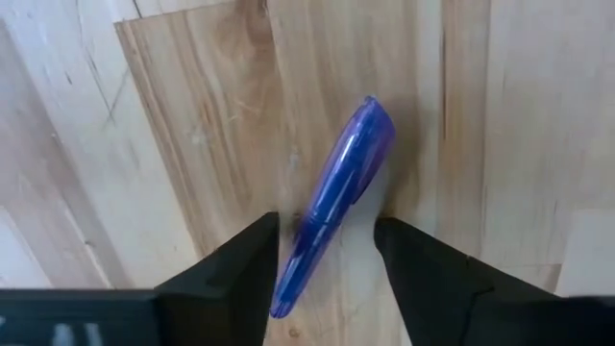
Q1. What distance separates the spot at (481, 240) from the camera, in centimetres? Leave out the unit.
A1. 9.9

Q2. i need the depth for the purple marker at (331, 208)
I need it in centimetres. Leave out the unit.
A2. 8.8

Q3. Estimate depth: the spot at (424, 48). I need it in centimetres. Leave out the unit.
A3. 7.7

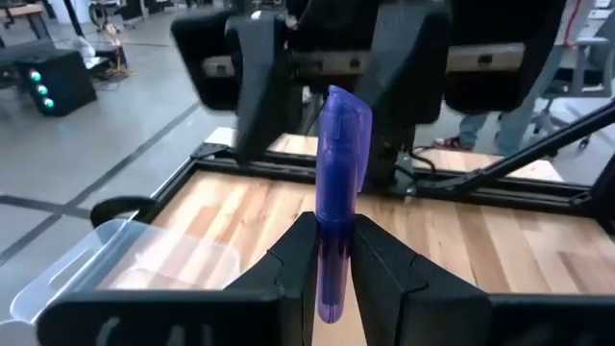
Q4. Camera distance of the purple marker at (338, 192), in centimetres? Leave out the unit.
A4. 8.8

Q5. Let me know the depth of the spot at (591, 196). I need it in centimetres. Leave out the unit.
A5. 51.0

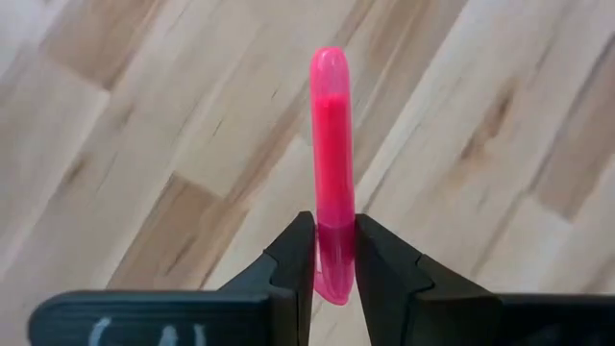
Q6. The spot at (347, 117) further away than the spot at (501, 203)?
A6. No

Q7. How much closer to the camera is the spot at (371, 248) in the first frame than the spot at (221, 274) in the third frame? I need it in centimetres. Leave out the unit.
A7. 6.3

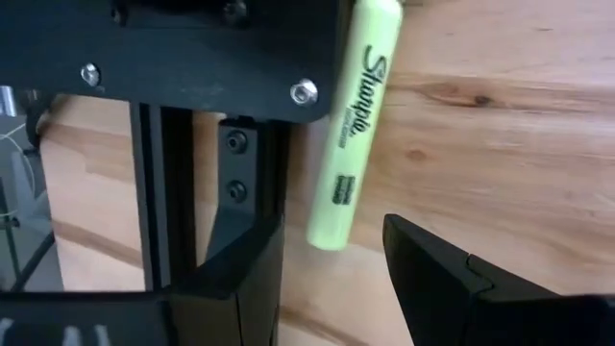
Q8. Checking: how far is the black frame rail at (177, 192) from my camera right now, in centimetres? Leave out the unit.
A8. 15.8

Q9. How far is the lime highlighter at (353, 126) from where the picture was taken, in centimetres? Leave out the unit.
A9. 11.2

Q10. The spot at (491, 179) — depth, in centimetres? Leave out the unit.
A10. 11.4

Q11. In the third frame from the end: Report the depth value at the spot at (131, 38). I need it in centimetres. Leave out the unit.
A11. 520.0

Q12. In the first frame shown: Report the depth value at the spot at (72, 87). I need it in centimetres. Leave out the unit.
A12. 8.6

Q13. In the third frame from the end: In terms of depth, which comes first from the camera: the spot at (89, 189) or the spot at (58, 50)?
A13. spot at (89, 189)

